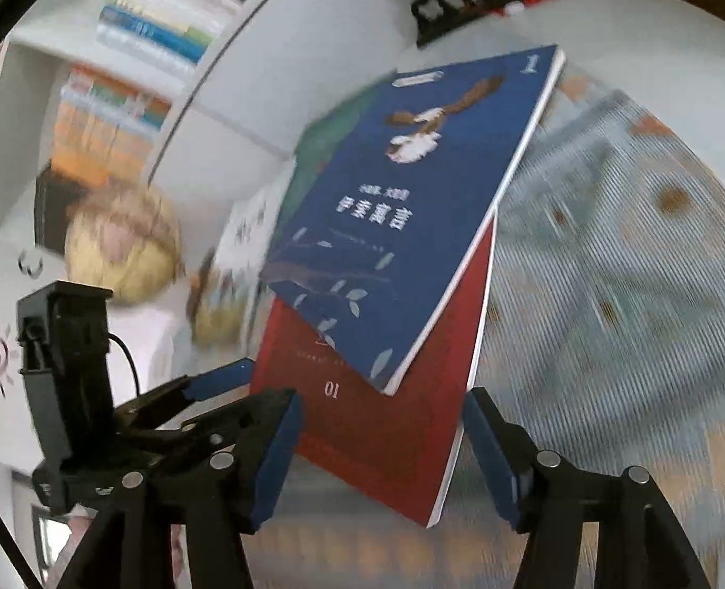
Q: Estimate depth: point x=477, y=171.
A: The estimated depth of point x=477, y=171 from the camera is 15.2 cm.
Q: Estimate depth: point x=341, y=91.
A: The estimated depth of point x=341, y=91 from the camera is 34.9 cm.
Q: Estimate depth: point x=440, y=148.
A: The estimated depth of point x=440, y=148 from the camera is 17.6 cm.
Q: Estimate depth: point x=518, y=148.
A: The estimated depth of point x=518, y=148 from the camera is 14.0 cm.
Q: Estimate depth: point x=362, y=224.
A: The estimated depth of point x=362, y=224 from the camera is 19.2 cm.
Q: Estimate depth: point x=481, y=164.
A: The estimated depth of point x=481, y=164 from the camera is 15.2 cm.
